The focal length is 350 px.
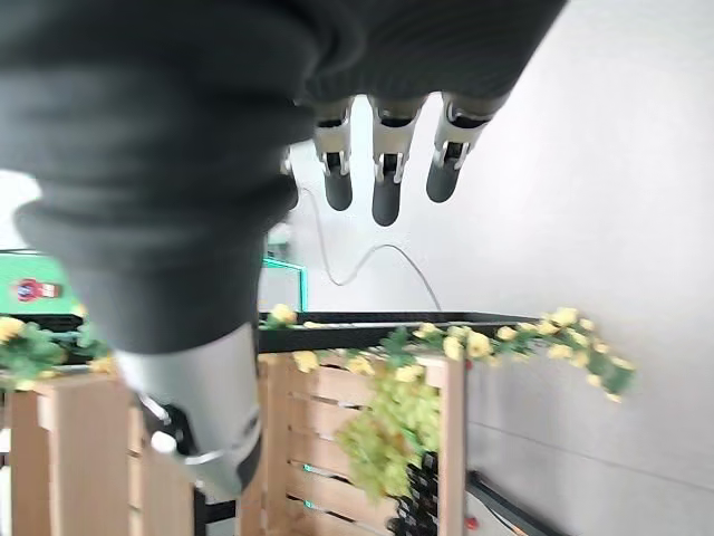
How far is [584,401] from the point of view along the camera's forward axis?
0.71 m

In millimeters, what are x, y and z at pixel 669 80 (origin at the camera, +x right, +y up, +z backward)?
(579, 357, -609)

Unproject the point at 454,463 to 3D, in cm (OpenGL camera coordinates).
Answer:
(16.5, -25.8, -51.0)

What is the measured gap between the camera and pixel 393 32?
65mm

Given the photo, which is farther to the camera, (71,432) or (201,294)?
(71,432)

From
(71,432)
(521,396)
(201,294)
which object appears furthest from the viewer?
(521,396)

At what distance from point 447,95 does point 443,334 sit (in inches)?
18.77

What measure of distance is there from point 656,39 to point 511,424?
823 millimetres

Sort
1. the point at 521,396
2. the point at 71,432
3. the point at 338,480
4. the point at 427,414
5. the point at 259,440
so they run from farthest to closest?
the point at 521,396
the point at 338,480
the point at 427,414
the point at 71,432
the point at 259,440

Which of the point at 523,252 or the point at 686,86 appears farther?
the point at 523,252

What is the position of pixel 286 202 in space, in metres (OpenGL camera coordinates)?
(-0.010, 0.016, -0.068)

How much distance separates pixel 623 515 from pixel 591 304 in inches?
15.32

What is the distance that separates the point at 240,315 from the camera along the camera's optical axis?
69mm

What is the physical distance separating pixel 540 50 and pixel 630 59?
0.722 ft

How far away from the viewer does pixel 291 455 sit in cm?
67.0

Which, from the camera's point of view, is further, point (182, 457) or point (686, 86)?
point (686, 86)

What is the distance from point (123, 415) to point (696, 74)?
975 mm

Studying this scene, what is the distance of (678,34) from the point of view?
596mm

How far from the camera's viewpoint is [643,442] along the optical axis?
0.62 metres

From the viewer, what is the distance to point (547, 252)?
2.596 feet

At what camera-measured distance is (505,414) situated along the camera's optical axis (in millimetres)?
855

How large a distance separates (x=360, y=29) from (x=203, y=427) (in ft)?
0.27

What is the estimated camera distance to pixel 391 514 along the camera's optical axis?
0.58 meters
